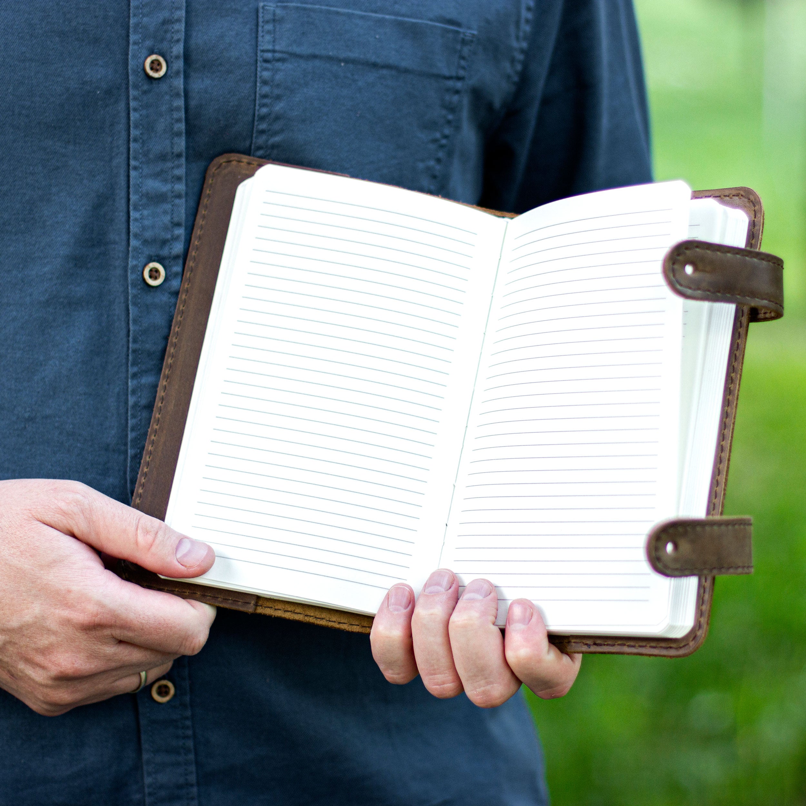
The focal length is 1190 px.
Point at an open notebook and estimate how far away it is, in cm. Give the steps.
Pixel: (455, 397)
Opposite edges: (194, 397), (721, 401)
Span in pixels = √((721 − 194)² + (401 − 397)²) = 527 px
Physical span ≈ 25.4 cm
Distance = focal length × physical span ÷ span in pixels = 1190 × 25.4 ÷ 527 = 57.4 cm
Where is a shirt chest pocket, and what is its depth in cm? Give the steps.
Pixel: (358, 92)
Opposite edges: (259, 71), (458, 113)
Span in pixels = √((458 − 259)² + (113 − 71)²) = 203 px
Physical span ≈ 11.0 cm
Distance = focal length × physical span ÷ span in pixels = 1190 × 11.0 ÷ 203 = 64.5 cm
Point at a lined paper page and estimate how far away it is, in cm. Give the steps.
Pixel: (577, 414)
Opposite edges: (551, 627), (606, 192)
Span in pixels = √((606 − 551)² + (627 − 192)²) = 438 px
Physical span ≈ 20.3 cm
Distance = focal length × physical span ÷ span in pixels = 1190 × 20.3 ÷ 438 = 55.2 cm
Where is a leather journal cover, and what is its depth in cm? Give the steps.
Pixel: (663, 541)
Opposite edges: (160, 400), (731, 425)
Span in pixels = √((731 − 160)² + (425 − 400)²) = 572 px
Physical span ≈ 26.2 cm
Distance = focal length × physical span ÷ span in pixels = 1190 × 26.2 ÷ 572 = 54.5 cm
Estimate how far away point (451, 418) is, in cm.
58.8
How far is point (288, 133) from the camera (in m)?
0.626
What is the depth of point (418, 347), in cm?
58.7
